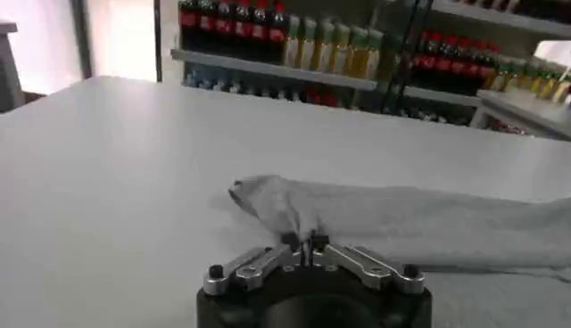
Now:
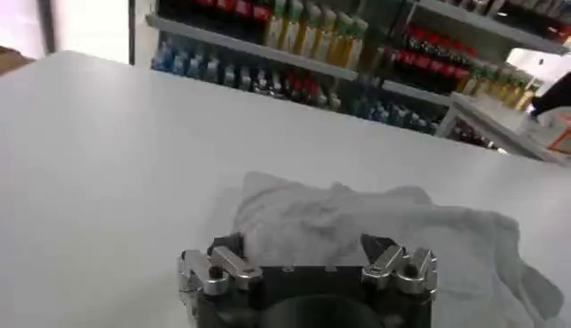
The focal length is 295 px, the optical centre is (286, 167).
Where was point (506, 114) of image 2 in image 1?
[542, 106]
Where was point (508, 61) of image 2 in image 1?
[536, 54]
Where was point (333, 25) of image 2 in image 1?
[347, 38]
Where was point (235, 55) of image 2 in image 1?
[256, 78]
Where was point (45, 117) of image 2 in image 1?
[82, 125]
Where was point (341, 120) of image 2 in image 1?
[363, 118]
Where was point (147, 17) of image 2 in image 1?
[172, 51]
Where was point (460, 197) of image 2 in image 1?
[501, 179]
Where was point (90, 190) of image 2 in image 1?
[122, 181]
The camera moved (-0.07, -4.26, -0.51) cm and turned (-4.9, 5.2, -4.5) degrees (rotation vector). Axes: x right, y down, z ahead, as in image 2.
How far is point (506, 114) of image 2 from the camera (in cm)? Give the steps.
In image 1: (542, 106)
Lens distortion: small
Without the rotation = (542, 106) rotated by (4.9, -5.2, 4.5) degrees = (507, 103)
Parallax in y = 103 - 114 = -11 px
Pixels from centre = 103 - 167 = -64 px
Depth = (focal length · move down - pixels from centre · move ahead) / parallax = (295 · (-4.26) - (-64) · (-0.51)) / (-11) = (-1256.7 - 32.64) / (-11) = -1289.34 / (-11) = 117.2 cm
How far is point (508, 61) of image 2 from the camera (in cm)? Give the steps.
In image 1: (536, 54)
Lens distortion: small
Without the rotation = (536, 54) rotated by (4.9, -5.2, 4.5) degrees = (509, 52)
Parallax in y = 52 - 61 = -9 px, too small to triangulate
Estimated depth ≈ 173.7 cm
